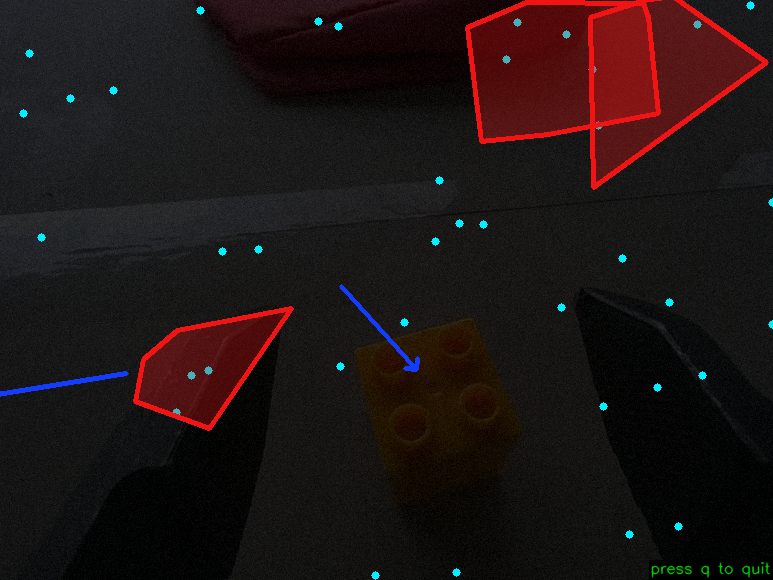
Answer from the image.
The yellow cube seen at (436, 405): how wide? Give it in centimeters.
In reality, the yellow cube seen at (436, 405) is 2.9cm wide.
